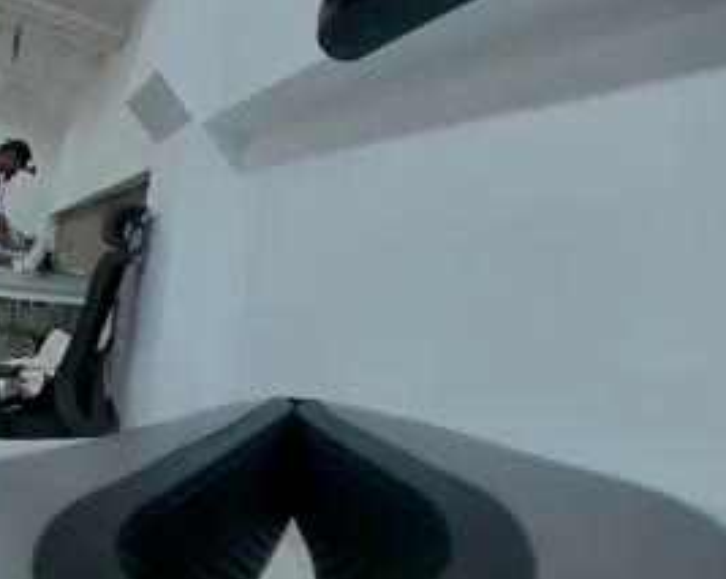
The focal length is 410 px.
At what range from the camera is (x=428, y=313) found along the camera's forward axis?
803 mm

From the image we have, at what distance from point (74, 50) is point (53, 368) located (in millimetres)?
3727

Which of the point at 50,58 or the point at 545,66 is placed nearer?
the point at 545,66

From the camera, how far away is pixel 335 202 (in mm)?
988

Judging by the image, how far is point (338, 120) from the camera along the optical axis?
0.99 metres

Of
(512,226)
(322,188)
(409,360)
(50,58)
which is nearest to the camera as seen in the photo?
(512,226)

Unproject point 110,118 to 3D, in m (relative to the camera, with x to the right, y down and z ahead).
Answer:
(-1.900, -1.236, 2.529)

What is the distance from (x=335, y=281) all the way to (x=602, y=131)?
63.9 cm

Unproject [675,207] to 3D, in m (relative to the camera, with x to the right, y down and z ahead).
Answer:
(0.450, -0.097, 0.516)

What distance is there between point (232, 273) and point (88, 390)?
62.5cm

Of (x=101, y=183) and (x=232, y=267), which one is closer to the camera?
(x=232, y=267)

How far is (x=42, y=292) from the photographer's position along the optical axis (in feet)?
6.20

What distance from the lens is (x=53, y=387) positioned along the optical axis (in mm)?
1091

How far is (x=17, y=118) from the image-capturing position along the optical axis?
4.17 m

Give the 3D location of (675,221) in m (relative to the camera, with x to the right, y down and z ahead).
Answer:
(0.448, -0.078, 0.518)

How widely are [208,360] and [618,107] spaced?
1268 millimetres

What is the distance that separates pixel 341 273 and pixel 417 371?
0.29 m

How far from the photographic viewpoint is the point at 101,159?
249.3cm

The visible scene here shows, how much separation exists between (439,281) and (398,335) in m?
0.14

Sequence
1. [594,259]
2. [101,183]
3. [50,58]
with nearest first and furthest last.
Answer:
1. [594,259]
2. [101,183]
3. [50,58]

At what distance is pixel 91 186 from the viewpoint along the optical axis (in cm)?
266.9

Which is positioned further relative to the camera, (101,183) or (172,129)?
(101,183)

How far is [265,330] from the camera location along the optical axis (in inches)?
45.51
